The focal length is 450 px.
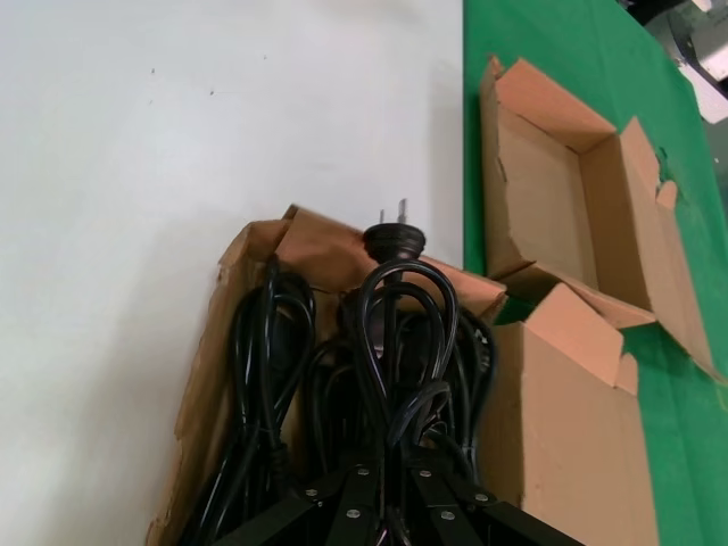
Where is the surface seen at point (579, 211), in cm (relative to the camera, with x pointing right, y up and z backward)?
(25.2, 7.7, -52.4)

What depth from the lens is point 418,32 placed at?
482mm

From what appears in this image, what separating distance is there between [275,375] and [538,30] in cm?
63.0

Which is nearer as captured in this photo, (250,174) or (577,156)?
(250,174)

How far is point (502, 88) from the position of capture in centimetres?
48.4

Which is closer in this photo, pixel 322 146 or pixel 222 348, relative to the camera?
pixel 222 348

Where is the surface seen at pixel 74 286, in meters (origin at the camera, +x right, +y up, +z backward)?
(-0.155, -0.005, -0.234)

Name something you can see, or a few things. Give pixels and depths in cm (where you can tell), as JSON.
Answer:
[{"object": "looped cord", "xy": [398, 330]}, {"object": "full box", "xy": [228, 353], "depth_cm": 25.0}]

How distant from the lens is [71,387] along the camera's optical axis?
0.716 feet

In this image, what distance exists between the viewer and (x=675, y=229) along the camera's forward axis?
2.130ft

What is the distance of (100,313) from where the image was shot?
23.6 centimetres

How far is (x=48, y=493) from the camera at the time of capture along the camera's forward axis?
201 millimetres

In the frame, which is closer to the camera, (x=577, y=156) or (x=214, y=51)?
(x=214, y=51)

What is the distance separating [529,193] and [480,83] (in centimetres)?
13.0

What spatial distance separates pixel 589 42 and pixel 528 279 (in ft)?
1.85

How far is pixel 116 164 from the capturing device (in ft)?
0.88

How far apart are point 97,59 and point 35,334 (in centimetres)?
18.0

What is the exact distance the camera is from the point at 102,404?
8.77 inches
